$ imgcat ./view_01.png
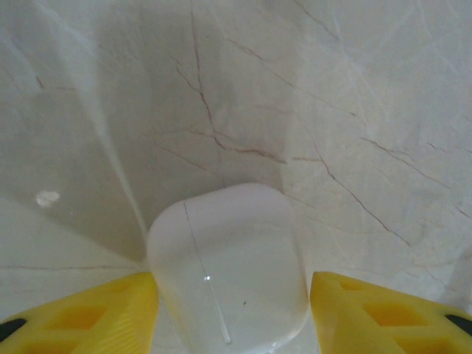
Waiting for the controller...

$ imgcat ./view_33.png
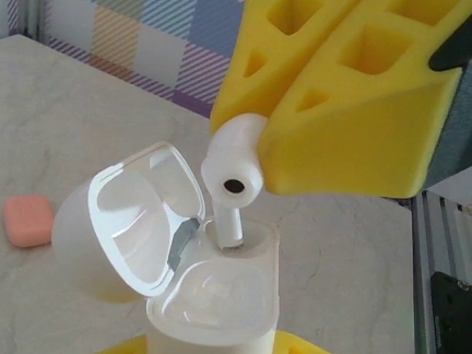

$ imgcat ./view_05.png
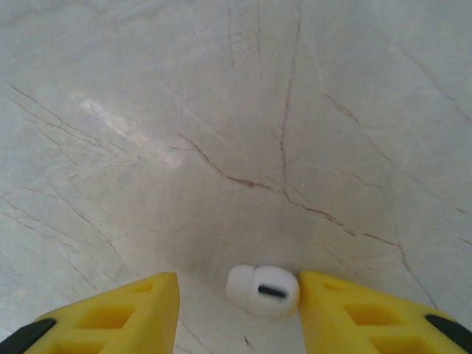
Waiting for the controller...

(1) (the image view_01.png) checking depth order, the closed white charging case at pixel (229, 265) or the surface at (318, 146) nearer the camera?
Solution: The closed white charging case at pixel (229, 265), by the look of it.
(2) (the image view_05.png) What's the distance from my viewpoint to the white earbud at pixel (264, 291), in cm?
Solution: Somewhere near 8.4 centimetres.
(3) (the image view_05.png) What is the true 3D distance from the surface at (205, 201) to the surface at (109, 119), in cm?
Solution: It's about 3.6 centimetres.
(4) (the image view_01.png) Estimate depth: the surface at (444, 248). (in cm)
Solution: The surface at (444, 248) sits about 12.4 centimetres away.
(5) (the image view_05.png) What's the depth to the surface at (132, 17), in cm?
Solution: 7.0 centimetres.
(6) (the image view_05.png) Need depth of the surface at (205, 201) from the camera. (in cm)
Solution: That's 8.8 centimetres.
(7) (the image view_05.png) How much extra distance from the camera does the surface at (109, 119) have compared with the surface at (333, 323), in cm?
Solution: By about 2.2 centimetres.
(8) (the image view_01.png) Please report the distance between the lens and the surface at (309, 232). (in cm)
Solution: I'd estimate 10.5 centimetres.
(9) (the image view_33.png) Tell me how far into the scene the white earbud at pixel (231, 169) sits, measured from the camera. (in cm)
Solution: I'd say 8.2 centimetres.
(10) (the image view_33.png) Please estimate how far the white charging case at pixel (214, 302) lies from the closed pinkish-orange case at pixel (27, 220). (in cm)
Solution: approx 36.0 centimetres
